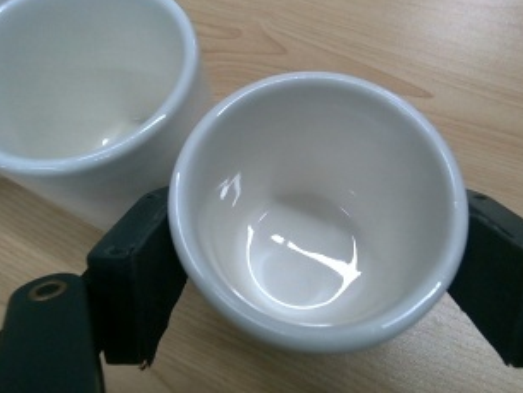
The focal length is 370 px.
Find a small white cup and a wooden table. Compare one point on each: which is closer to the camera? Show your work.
Small white cup: at (318, 214), depth ≈ 10.4 cm
Wooden table: at (517, 60), depth ≈ 17.9 cm
Depths: 10.4 < 17.9
Answer: small white cup
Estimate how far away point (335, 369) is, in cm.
12.8
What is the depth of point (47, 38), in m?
0.11
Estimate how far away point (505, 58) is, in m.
0.18
